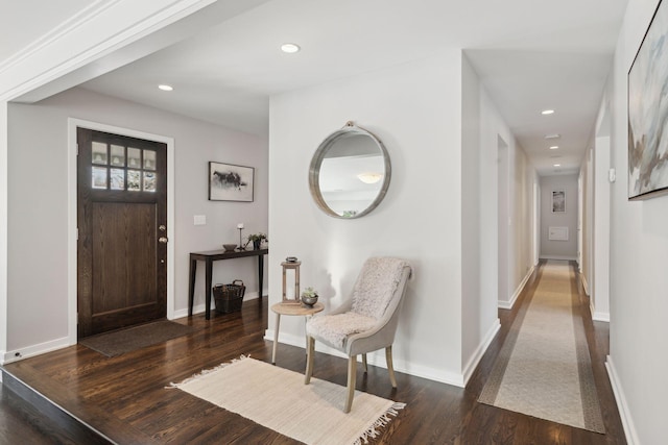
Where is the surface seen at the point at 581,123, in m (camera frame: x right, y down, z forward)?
(2.99, -1.20, 4.58)

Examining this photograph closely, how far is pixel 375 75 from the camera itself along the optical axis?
3010mm

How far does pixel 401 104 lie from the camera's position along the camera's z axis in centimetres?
289

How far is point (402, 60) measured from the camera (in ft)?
9.29

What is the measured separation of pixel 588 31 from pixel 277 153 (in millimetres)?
2514

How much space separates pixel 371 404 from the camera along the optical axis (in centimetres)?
235

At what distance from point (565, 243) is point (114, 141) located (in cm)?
1066

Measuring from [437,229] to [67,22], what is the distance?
2716mm

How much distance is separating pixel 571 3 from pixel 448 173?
3.81ft

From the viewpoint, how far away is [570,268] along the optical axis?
27.5 feet

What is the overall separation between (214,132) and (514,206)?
4.15 m

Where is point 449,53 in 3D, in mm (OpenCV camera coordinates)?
(813, -1192, 2676)

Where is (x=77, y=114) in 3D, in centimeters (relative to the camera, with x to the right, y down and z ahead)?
(-235, -100, 349)

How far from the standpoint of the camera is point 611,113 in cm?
286

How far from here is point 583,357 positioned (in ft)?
10.3

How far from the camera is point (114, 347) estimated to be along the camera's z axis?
11.0ft

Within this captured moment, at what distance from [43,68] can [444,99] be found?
2767 millimetres

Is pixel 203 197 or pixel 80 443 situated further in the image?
pixel 203 197

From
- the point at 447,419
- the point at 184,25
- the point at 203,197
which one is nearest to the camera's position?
the point at 184,25

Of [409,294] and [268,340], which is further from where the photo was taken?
[268,340]

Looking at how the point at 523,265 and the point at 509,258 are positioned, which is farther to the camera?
the point at 523,265

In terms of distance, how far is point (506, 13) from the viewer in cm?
216

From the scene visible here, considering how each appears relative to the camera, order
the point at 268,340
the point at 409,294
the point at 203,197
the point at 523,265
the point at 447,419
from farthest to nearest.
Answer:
1. the point at 523,265
2. the point at 203,197
3. the point at 268,340
4. the point at 409,294
5. the point at 447,419
